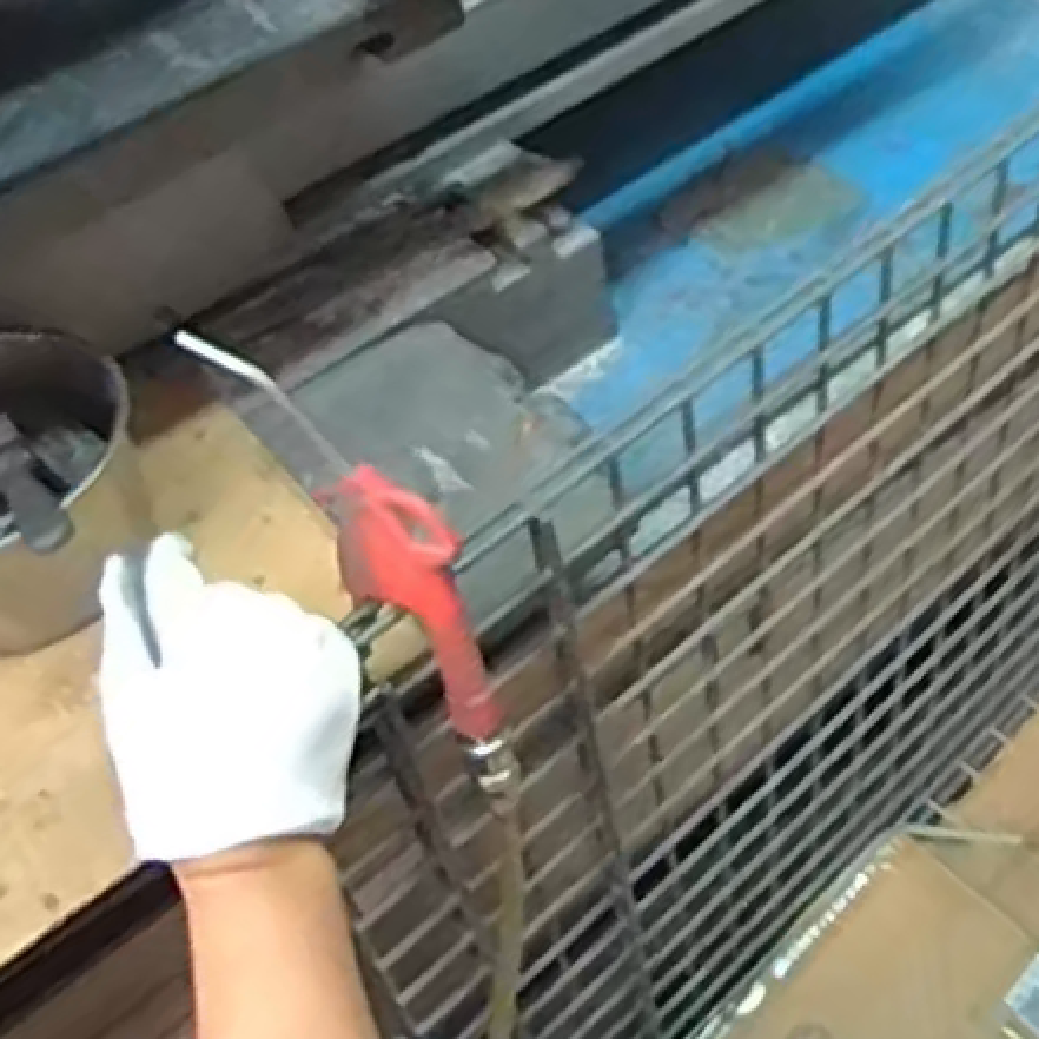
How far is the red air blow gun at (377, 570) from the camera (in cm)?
54.4
